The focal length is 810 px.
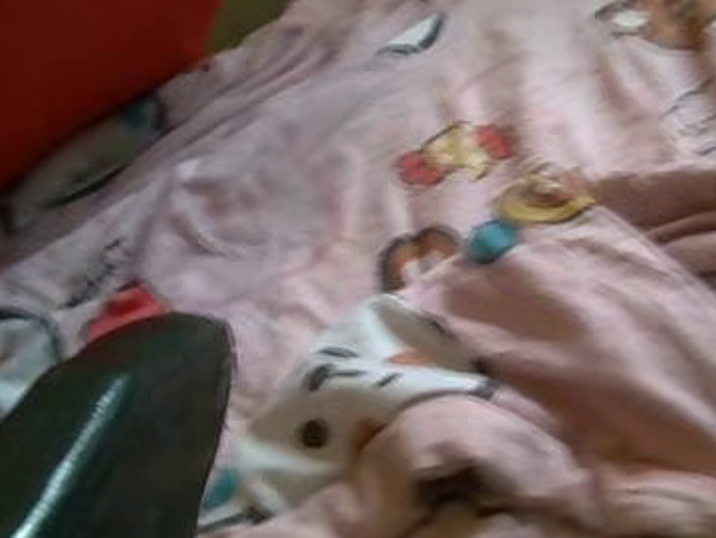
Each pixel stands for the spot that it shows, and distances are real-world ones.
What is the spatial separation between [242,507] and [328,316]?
0.571 feet

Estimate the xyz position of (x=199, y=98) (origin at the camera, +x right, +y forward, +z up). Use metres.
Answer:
(-0.160, 0.843, 0.172)

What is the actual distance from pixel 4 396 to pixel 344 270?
24.1cm

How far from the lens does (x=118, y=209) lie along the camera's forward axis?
0.67m

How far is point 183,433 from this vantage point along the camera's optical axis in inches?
3.41

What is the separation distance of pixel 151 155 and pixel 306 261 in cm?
24.7

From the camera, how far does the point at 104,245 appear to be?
2.109ft

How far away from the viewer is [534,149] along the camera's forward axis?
0.66 metres

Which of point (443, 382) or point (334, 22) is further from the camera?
point (334, 22)

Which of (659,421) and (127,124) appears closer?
(659,421)

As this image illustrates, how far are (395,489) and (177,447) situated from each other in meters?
0.32

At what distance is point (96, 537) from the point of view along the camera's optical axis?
2.61 inches

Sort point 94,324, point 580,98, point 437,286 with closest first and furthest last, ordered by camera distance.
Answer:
1. point 437,286
2. point 94,324
3. point 580,98

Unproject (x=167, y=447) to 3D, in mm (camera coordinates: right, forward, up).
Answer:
(-19, 82, -18)

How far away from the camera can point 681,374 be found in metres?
0.39

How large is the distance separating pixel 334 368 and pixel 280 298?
0.16 metres

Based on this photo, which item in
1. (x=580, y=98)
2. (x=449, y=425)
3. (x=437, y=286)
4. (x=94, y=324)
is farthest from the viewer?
(x=580, y=98)

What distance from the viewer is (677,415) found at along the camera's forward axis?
382 mm

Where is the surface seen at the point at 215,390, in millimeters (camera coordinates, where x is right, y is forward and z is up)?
(-17, 99, -15)

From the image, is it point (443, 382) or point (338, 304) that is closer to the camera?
point (443, 382)

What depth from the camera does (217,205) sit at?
66.1 cm

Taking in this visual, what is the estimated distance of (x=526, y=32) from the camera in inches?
31.90

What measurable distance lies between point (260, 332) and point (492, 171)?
0.766ft
